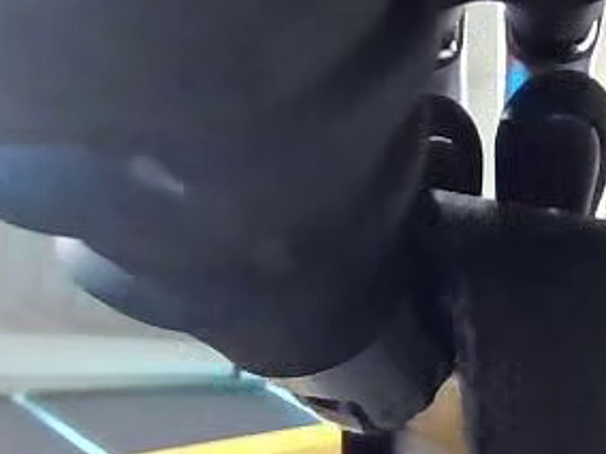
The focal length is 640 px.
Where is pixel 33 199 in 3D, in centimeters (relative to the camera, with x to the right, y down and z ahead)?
(-2.0, -0.2, 5.5)

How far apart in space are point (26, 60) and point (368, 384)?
0.177ft

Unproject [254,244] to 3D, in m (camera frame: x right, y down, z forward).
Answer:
(-0.004, 0.002, 0.061)

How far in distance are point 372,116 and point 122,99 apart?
0.018m

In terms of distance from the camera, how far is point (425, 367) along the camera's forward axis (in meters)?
0.084

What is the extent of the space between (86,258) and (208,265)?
0.45 inches

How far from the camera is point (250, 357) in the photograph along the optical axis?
74 mm

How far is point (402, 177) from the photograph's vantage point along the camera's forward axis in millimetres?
62

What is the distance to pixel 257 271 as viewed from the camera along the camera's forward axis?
6.3 cm

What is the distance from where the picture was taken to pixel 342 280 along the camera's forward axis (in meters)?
0.068

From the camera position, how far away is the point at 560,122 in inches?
5.00

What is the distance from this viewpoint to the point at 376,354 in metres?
0.079

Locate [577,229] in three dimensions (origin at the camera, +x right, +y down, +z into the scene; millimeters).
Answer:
(30, 0, 69)

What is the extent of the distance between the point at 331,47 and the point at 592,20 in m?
0.110

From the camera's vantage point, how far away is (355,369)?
81 mm

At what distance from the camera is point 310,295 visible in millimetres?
67

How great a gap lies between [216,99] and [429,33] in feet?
0.062
